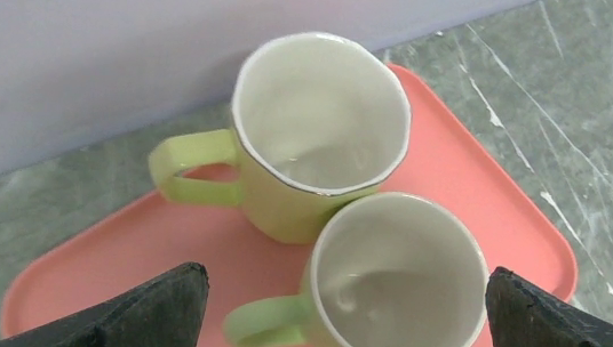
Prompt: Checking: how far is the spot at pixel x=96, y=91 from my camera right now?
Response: 30.1 centimeters

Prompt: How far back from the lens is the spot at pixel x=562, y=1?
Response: 46.0 centimeters

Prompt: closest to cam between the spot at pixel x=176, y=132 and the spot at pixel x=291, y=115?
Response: the spot at pixel x=291, y=115

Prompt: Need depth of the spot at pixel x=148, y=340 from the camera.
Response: 11.2 centimeters

